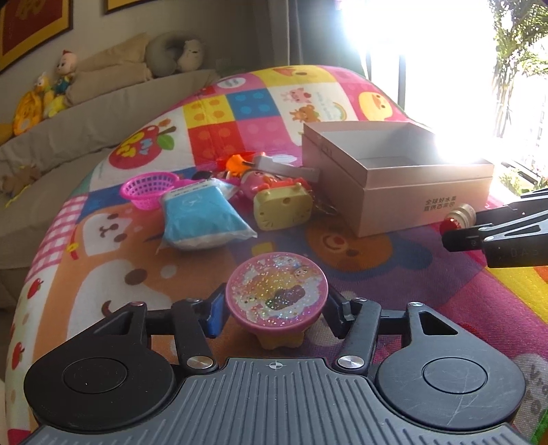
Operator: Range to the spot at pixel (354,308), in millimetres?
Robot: The spot at pixel (354,308) appears at a camera distance of 101 millimetres.
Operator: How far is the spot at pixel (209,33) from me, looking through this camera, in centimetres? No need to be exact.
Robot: The spot at pixel (209,33) appears at a camera distance of 108 centimetres.
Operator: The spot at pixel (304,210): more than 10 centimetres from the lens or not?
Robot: yes
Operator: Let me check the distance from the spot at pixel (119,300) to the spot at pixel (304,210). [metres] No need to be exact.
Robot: Going straight from the spot at pixel (119,300) to the spot at pixel (304,210) covers 0.19 metres.
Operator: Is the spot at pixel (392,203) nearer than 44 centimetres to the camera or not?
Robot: yes
